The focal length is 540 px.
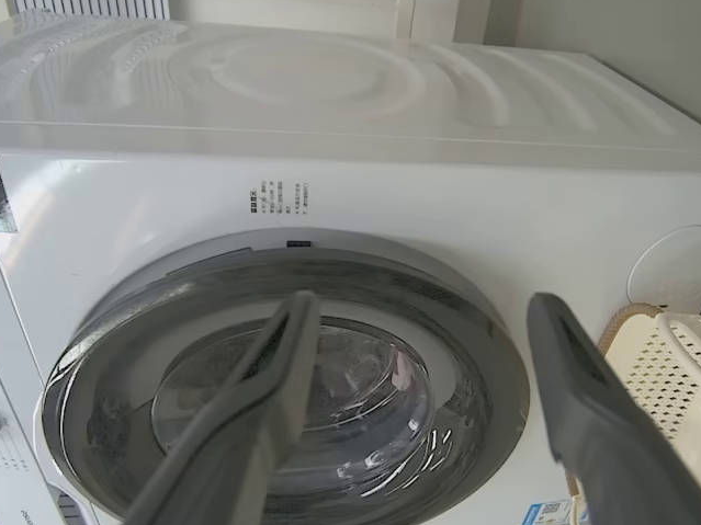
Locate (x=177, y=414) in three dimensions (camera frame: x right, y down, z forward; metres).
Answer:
(-0.188, 0.166, 0.603)

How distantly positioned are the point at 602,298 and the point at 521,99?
0.255 meters

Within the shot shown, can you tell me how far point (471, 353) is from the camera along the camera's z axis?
522 mm

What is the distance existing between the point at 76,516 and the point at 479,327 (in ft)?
1.859

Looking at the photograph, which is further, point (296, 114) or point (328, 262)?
point (296, 114)

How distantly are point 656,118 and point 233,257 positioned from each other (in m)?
0.506

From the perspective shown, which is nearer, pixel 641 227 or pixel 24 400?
pixel 641 227

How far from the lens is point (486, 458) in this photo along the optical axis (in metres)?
0.633

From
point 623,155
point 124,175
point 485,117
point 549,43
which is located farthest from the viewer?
point 549,43

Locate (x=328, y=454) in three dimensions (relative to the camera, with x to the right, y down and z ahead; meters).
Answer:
(-0.031, 0.259, 0.730)

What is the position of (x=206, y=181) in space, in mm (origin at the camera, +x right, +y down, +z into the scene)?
(-115, -65, 445)

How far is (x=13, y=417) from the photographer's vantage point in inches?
22.70

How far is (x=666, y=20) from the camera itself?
2.214 ft

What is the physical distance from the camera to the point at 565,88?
687 millimetres

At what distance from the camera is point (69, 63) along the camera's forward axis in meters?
0.583

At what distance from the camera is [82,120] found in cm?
46.9

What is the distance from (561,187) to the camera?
0.470 m

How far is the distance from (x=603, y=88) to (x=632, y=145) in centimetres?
22.8

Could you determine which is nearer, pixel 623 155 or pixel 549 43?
pixel 623 155

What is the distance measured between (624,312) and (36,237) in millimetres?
547

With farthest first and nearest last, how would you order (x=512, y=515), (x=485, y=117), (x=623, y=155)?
(x=512, y=515)
(x=485, y=117)
(x=623, y=155)

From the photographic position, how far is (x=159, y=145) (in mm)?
445

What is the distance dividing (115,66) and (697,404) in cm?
76.4
